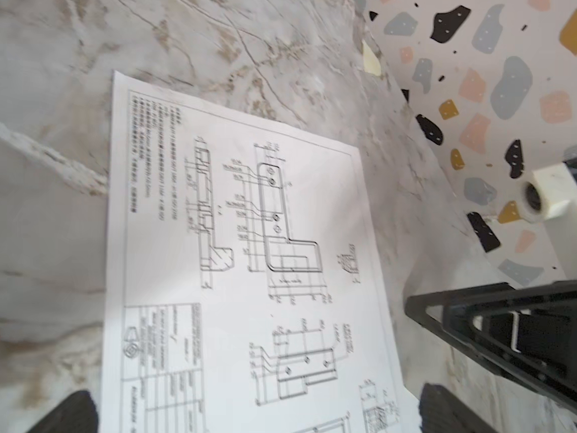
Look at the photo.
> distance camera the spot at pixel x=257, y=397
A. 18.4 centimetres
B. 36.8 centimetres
A
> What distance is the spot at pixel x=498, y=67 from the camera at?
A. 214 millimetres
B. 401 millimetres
B
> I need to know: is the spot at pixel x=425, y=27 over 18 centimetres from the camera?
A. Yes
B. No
A
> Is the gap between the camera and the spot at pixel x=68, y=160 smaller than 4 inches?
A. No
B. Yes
A
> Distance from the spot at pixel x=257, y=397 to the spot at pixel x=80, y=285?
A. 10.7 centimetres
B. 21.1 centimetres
A
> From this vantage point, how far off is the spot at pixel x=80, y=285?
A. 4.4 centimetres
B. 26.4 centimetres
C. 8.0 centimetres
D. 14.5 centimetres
D
